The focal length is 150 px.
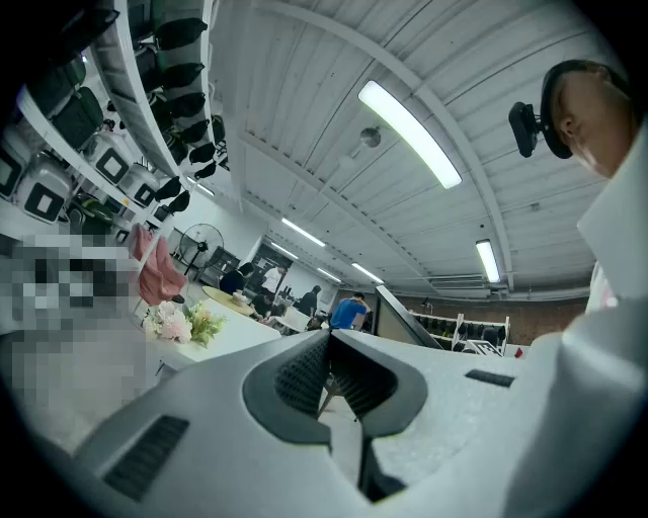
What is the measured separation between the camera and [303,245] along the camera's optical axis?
5.001 meters

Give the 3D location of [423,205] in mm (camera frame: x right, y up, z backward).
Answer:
(1428, 740, -1959)

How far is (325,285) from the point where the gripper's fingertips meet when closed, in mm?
5217

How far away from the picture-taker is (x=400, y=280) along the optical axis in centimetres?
437.1

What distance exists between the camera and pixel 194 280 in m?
3.606

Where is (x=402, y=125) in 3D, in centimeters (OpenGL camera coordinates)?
(61.8, 106.2, -93.6)

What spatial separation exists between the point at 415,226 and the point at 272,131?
2.758 metres

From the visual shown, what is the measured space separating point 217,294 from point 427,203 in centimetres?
289.1

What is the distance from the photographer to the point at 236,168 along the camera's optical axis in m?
2.582

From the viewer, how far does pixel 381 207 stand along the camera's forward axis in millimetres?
2421

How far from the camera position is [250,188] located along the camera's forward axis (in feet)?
11.812

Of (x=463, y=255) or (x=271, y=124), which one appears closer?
(x=271, y=124)

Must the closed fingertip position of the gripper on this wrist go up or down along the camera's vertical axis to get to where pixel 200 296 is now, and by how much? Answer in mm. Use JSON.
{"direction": "down", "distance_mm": 869}

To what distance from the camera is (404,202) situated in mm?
2094

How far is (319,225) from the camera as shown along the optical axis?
3851 mm

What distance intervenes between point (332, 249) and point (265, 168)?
284.4cm

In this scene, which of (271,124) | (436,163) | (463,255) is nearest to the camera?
(436,163)

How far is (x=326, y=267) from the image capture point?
5.268 meters

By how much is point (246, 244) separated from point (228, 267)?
91.6 centimetres

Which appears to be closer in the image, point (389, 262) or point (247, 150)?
point (247, 150)

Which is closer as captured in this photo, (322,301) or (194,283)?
(194,283)

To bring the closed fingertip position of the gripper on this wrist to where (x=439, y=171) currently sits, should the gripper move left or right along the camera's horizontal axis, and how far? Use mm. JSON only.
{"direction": "right", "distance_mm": 1040}

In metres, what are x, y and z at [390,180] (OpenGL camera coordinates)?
(0.875, 1.040, -1.878)

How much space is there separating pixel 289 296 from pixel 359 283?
8.068 feet

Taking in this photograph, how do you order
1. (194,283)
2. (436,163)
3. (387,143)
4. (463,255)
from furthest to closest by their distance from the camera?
(194,283) > (463,255) > (387,143) > (436,163)

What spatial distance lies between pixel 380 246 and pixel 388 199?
145.2 cm

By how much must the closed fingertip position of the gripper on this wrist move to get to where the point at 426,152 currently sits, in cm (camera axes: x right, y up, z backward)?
(86.3, 95.8, -91.9)
